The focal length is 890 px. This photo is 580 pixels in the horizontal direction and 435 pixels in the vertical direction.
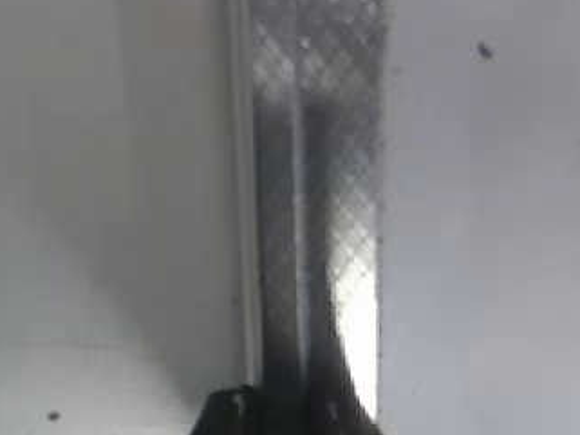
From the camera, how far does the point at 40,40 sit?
102 mm

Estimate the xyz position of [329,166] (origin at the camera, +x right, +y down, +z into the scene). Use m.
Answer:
(0.005, -0.006, 0.110)

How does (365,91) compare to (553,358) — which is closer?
(365,91)

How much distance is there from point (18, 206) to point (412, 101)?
51 mm

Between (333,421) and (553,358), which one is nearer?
(333,421)

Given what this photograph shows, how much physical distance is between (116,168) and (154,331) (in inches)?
0.92

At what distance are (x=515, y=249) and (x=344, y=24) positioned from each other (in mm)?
41

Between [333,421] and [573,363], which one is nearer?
[333,421]

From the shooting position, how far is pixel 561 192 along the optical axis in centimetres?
12.1

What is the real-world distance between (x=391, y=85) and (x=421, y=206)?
0.056 ft

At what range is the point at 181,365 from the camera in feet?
0.395

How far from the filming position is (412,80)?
0.363 ft

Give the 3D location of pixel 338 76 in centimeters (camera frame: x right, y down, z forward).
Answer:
(0.6, -1.7, 10.7)

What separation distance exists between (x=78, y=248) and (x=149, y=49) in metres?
0.027

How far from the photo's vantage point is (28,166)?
107 mm

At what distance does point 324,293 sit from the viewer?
11.4cm

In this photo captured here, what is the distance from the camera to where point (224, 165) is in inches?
4.37

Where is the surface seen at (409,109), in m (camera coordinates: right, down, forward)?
(0.015, -0.014, 0.112)

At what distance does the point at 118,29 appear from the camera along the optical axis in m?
0.103

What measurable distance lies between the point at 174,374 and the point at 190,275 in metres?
0.015

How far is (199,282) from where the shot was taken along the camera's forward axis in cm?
11.7
